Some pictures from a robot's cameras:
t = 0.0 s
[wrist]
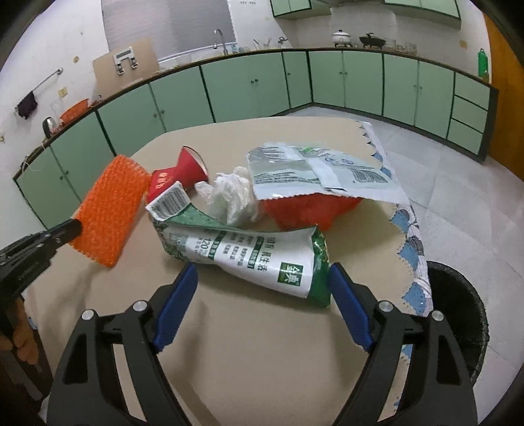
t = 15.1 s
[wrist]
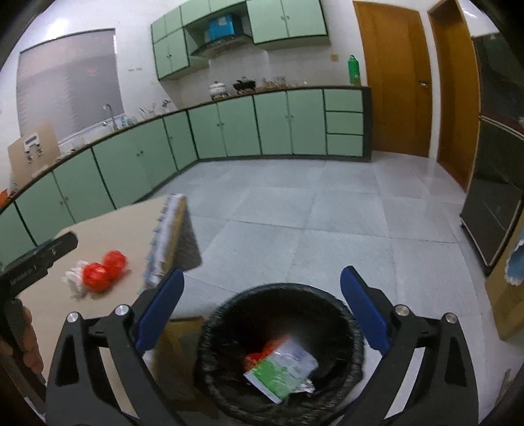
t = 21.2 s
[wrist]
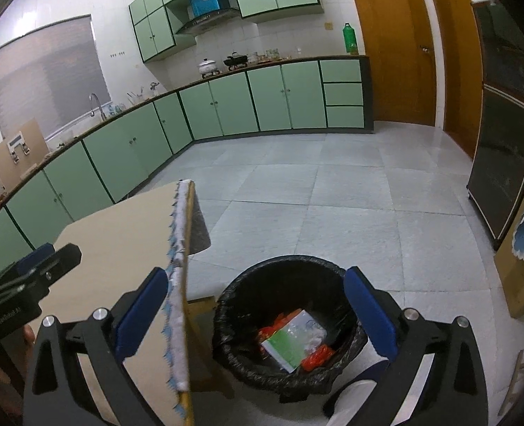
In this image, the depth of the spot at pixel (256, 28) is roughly 69.7 inches.
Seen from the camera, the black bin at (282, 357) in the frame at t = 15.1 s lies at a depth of 17.2 inches.
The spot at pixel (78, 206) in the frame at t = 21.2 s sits 49.5 inches from the camera.
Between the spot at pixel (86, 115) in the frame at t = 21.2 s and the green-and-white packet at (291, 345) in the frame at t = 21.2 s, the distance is 100.7 inches.
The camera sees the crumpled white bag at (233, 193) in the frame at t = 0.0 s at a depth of 6.4 inches.
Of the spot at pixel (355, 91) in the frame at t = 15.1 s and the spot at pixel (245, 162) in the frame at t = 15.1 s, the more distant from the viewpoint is the spot at pixel (245, 162) in the frame at t = 15.1 s.
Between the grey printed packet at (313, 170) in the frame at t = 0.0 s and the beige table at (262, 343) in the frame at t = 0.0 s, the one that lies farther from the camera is the grey printed packet.
